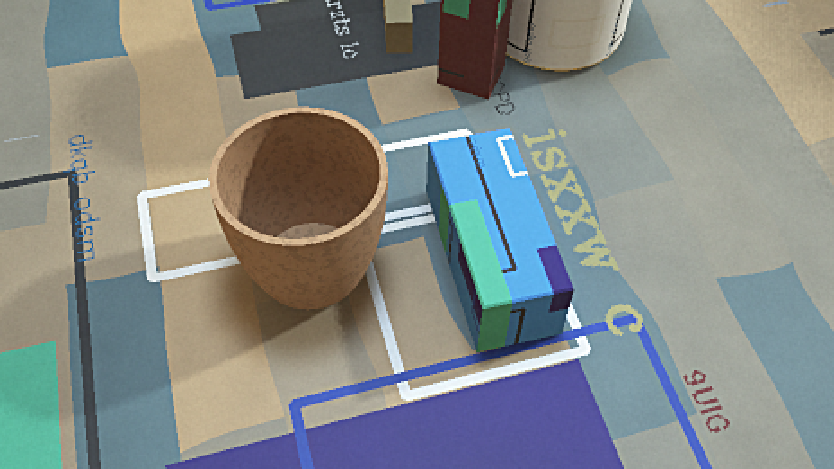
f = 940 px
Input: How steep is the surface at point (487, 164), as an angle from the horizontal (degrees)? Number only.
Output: 0
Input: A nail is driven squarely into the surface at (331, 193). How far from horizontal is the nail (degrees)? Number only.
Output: 14
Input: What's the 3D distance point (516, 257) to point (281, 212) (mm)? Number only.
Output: 94
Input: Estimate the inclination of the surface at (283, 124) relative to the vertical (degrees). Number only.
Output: 2
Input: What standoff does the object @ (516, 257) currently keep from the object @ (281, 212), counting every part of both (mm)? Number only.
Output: 23
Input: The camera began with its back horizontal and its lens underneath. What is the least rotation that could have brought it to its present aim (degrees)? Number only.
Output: 35
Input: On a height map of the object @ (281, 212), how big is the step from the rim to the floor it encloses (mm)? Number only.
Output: 54
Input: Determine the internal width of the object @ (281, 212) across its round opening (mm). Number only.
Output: 54
